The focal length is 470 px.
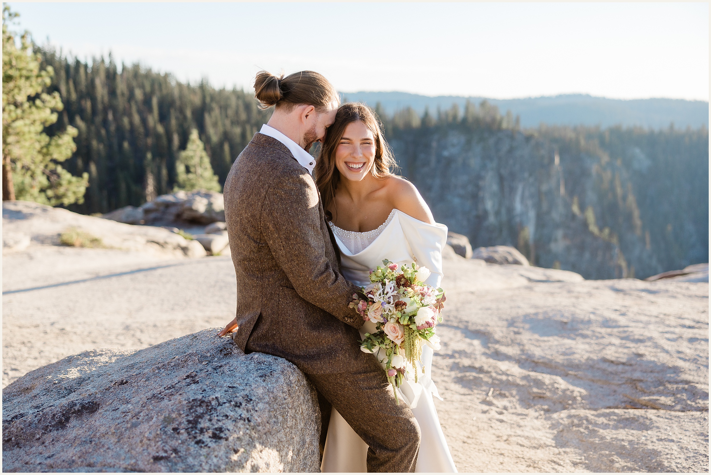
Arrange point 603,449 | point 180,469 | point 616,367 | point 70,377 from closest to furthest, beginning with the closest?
point 180,469 → point 70,377 → point 603,449 → point 616,367

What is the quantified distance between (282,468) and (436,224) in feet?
5.54

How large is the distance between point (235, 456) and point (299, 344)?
642mm

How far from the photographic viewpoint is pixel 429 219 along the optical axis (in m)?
3.09

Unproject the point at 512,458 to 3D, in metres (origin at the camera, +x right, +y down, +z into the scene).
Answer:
(1.23, 1.74, 3.68)

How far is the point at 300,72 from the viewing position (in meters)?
2.48

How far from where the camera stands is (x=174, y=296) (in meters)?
7.87

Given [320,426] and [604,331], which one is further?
[604,331]

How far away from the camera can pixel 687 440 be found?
3.64 meters

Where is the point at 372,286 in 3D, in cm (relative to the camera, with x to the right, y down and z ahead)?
(9, 27, 254)

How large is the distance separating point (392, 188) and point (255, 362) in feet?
4.80

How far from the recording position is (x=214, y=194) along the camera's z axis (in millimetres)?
22750

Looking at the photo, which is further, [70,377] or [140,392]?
[70,377]

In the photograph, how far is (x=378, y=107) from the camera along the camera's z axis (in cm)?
5562

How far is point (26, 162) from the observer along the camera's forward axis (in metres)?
16.6

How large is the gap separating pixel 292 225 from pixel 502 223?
74705 millimetres

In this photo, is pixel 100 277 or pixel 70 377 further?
pixel 100 277

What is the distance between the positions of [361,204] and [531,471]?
7.76ft

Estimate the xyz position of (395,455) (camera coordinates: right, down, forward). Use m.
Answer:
(0.22, 1.18, 2.53)

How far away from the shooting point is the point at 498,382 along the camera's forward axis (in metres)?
4.93

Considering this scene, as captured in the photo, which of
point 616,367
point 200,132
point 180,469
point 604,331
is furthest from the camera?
point 200,132

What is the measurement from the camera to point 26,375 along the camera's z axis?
3.35 meters

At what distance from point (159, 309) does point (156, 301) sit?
483 mm
